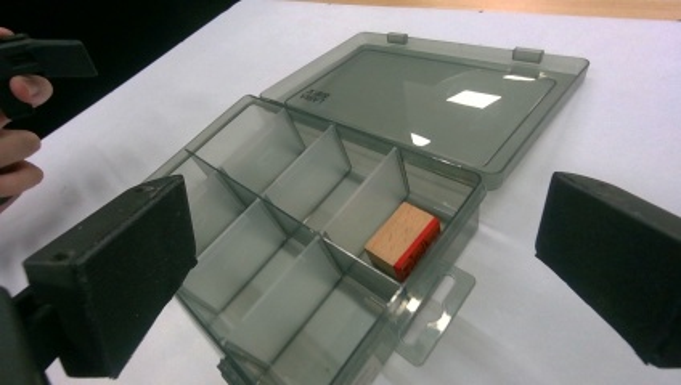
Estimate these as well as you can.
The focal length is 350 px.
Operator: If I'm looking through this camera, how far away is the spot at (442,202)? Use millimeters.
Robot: 202
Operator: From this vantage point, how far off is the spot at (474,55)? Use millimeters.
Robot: 284
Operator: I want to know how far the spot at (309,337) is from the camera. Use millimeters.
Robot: 179
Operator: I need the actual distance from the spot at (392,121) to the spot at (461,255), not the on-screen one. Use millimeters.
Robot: 121
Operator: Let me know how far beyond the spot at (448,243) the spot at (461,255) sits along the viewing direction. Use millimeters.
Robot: 31
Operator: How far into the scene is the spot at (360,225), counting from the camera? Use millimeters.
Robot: 188
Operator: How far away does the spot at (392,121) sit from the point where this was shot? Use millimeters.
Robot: 264
